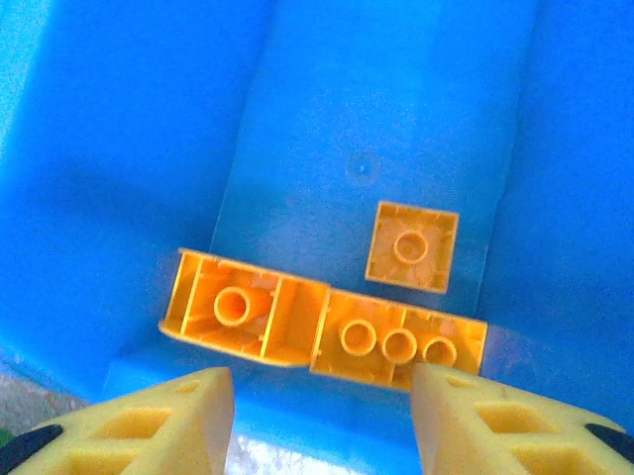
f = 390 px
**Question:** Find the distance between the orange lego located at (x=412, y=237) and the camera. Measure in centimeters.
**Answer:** 15.5 cm

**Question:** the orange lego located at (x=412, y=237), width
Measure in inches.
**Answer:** 1.2 in

